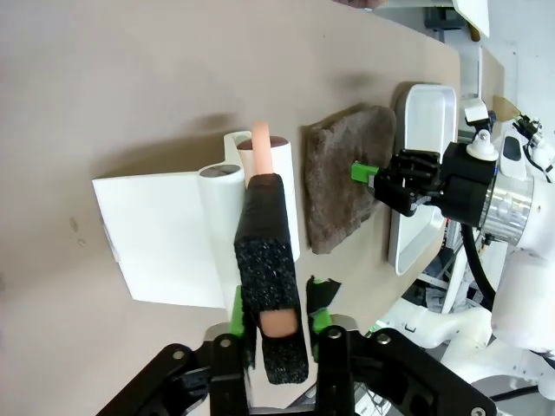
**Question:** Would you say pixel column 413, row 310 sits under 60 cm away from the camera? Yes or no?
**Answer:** no

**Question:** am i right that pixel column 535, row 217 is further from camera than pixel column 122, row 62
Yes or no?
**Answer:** yes

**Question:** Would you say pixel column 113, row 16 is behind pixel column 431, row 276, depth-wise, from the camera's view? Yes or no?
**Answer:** no

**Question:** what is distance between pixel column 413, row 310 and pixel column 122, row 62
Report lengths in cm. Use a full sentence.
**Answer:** The estimated distance from pixel column 122, row 62 to pixel column 413, row 310 is 91.4 cm.

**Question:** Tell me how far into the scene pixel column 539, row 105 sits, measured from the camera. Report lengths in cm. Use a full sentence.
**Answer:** From the viewpoint of this photo, pixel column 539, row 105 is 226.7 cm away.

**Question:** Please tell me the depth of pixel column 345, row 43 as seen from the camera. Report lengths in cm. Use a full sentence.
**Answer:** Looking through the camera, pixel column 345, row 43 is about 32.8 cm away.

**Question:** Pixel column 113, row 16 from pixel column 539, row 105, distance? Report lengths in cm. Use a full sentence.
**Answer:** A straight line from pixel column 113, row 16 to pixel column 539, row 105 would be 362.3 cm long.

